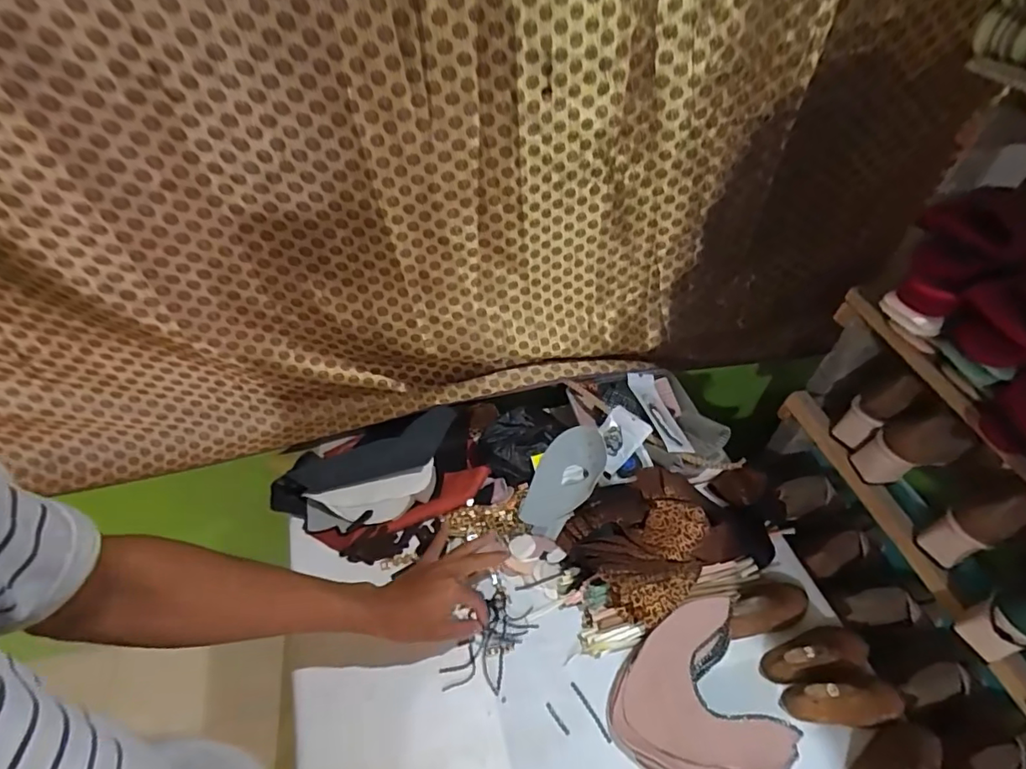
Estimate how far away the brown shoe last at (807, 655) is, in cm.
63.0
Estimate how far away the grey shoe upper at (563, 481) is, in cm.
75.4
